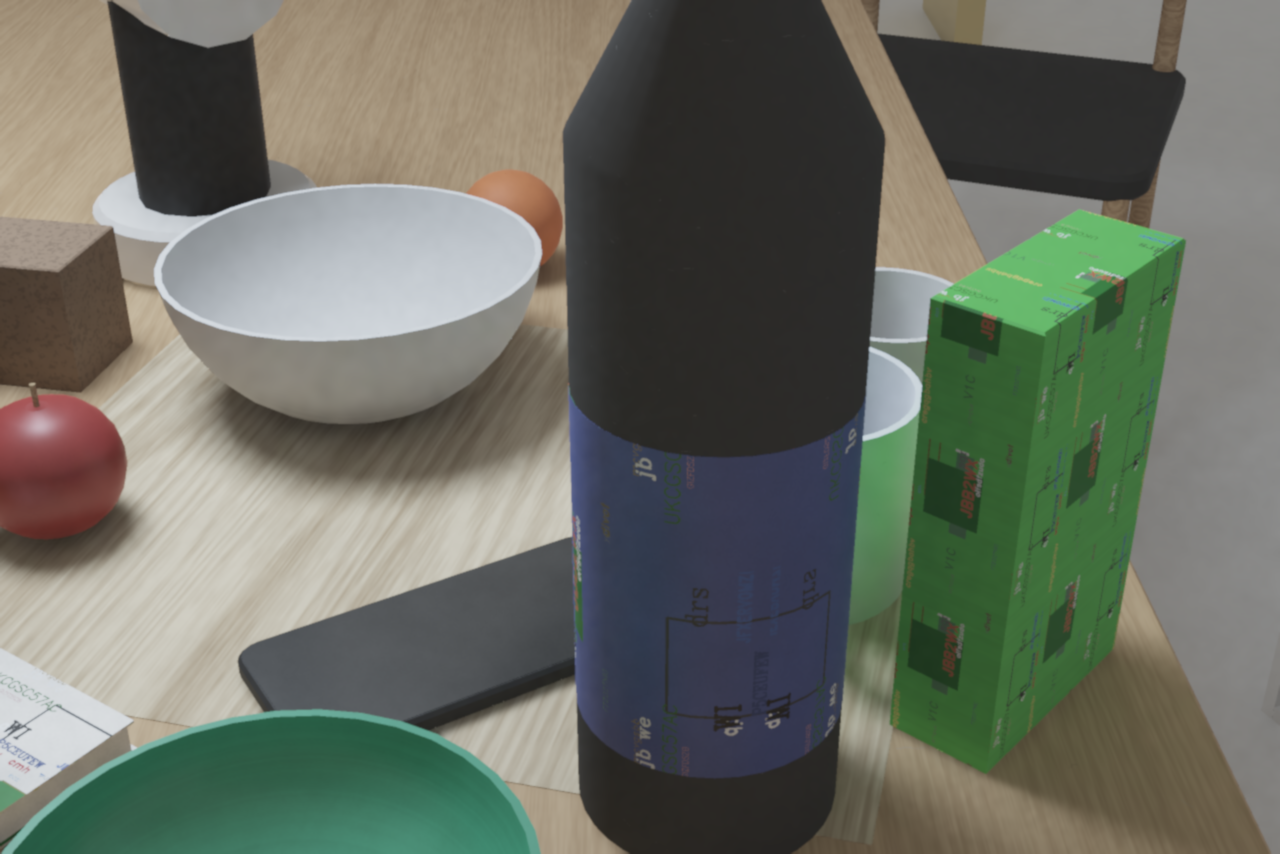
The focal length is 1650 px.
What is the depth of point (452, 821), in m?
0.515
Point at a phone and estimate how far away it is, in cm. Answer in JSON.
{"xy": [429, 646], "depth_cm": 61.9}
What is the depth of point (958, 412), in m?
0.517
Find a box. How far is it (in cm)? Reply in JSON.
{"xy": [1028, 478], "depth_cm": 51.1}
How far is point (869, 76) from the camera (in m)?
1.238
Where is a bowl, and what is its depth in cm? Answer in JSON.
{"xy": [350, 290], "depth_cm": 86.0}
